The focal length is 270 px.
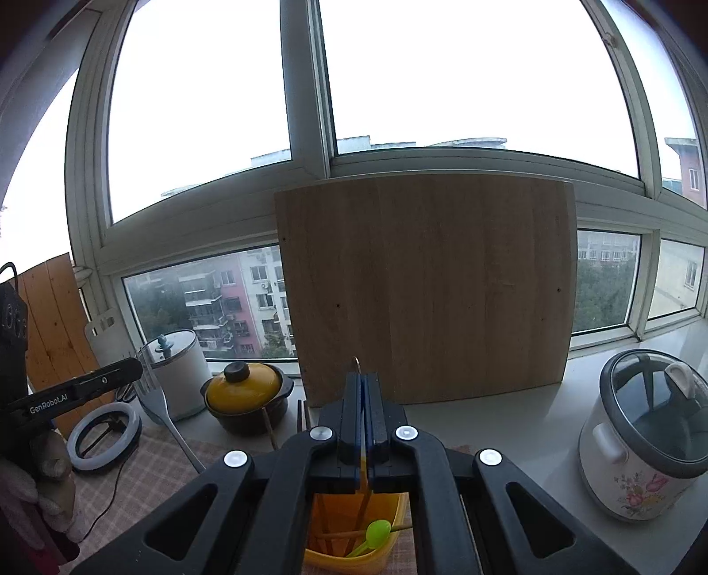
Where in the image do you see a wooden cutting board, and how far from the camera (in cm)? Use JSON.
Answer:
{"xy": [425, 288], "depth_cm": 43.6}

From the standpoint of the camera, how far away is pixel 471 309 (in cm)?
43.7

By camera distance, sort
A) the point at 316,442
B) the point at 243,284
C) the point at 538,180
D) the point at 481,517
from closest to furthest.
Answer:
1. the point at 481,517
2. the point at 316,442
3. the point at 538,180
4. the point at 243,284

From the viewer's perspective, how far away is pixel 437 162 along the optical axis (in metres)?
0.439

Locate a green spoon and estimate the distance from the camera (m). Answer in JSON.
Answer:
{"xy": [376, 531], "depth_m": 0.156}

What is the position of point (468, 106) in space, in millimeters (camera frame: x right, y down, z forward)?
(234, -417, 415)

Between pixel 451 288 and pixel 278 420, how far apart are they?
39.3cm

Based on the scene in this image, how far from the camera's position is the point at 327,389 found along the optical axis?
1.659 feet

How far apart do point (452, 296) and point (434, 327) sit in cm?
6.1

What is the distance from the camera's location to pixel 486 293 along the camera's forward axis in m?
0.427

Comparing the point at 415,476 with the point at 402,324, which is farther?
the point at 402,324

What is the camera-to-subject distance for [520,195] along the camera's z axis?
14.77 inches

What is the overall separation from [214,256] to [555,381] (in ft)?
2.626

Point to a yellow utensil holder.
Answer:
[354, 538]

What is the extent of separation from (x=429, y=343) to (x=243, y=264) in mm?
437

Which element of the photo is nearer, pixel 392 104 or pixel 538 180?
pixel 538 180

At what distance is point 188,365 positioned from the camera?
1.591 feet

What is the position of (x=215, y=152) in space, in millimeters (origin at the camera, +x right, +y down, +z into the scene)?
(-299, -329, 454)

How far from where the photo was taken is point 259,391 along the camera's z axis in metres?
0.444

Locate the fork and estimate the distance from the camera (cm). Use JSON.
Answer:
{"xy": [155, 398], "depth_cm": 16.6}

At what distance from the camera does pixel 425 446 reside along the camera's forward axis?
71mm
